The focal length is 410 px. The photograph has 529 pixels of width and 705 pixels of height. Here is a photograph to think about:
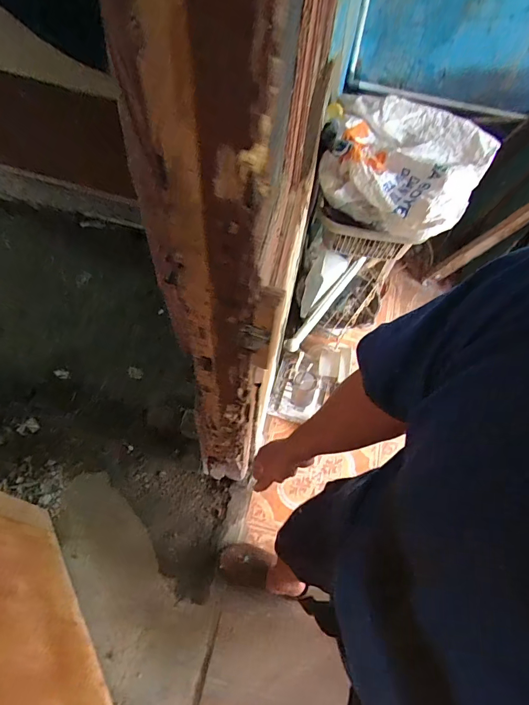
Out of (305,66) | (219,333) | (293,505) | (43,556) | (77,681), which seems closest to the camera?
(219,333)

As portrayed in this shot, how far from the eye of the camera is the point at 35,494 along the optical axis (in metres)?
1.298

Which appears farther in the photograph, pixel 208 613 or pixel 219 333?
pixel 208 613

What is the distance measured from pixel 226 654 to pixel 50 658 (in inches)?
18.66

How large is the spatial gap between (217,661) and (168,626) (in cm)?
16.5

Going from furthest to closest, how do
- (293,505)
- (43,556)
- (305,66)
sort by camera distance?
(293,505), (43,556), (305,66)

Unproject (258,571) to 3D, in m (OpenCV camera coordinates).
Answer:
(-0.018, 0.643, 1.199)

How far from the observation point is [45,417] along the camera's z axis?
145.1cm

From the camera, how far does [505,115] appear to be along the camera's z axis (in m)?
1.624

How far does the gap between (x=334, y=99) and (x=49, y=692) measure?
1643 mm

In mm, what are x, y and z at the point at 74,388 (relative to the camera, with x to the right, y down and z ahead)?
(-702, 132, 1509)

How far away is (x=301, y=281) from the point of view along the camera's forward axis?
1.538 metres

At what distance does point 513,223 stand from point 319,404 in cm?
91.3

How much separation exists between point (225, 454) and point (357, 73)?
5.236 ft

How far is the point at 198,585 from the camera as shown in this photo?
1196 millimetres

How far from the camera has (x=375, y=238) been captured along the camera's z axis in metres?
1.275

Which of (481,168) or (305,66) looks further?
(481,168)

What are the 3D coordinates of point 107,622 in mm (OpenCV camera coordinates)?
(-440, 758, 1148)

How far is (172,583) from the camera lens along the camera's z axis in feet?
3.922

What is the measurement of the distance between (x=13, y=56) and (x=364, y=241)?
53.90 inches

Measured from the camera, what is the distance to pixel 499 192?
1466 millimetres

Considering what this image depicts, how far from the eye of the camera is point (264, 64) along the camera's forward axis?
26.0 centimetres

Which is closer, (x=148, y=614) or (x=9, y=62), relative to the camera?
(x=148, y=614)
